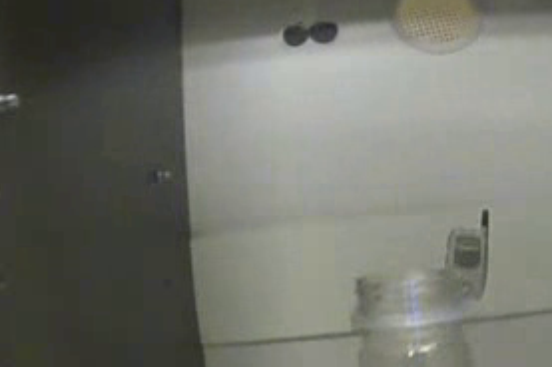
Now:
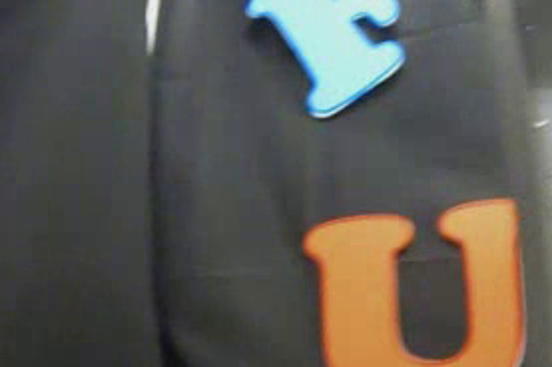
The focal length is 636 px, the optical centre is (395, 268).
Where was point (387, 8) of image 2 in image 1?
out of view
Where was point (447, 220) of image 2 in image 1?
hidden
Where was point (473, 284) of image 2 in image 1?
hidden
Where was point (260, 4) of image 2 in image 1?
out of view
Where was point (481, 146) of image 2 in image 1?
hidden
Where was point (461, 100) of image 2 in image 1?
hidden
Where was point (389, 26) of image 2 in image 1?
hidden
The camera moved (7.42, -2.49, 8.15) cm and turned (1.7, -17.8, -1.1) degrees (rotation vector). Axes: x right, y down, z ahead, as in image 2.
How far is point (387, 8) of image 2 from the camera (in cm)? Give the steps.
In image 1: out of view, so can't triangulate
Estimated depth ≈ 86.9 cm
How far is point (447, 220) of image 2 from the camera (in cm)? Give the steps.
In image 1: hidden, so can't triangulate
Estimated depth ≈ 78.0 cm
